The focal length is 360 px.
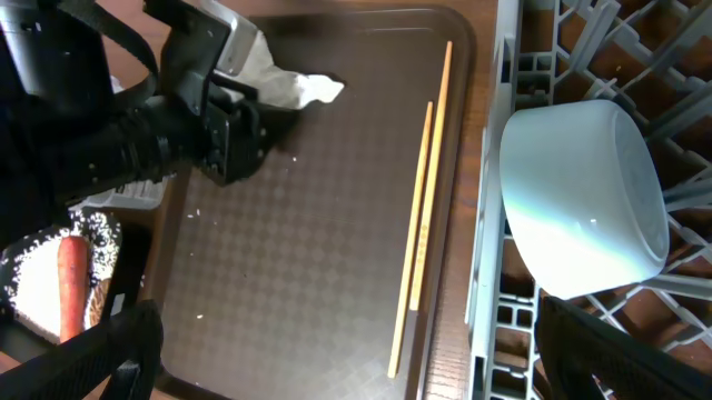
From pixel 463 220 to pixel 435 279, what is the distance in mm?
55

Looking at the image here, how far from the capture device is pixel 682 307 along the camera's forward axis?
23.7 cm

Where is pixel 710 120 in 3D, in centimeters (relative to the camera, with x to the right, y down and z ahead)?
(25.3, -5.5, 25.4)

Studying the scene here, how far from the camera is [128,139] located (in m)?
0.238

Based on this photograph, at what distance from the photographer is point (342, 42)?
0.367 meters

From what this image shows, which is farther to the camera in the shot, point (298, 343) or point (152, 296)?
point (152, 296)

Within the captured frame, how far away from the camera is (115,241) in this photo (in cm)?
43.1

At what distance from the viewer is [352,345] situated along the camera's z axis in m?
0.319

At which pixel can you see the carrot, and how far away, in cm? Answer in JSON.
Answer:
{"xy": [70, 282], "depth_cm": 41.3}

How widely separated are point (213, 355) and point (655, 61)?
1.498ft

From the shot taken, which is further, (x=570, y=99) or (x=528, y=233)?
(x=570, y=99)

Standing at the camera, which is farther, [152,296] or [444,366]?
[152,296]

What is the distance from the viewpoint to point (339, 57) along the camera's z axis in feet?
1.199

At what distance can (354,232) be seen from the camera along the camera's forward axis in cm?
33.3

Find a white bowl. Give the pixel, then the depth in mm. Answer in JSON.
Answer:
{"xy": [584, 200], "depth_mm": 170}

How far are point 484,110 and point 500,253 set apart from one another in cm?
15.3

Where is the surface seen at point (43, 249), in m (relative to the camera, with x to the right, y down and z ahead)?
(-0.400, 0.066, 0.463)

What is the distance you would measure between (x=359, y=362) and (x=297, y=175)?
0.605ft

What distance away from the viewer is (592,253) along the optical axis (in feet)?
0.573
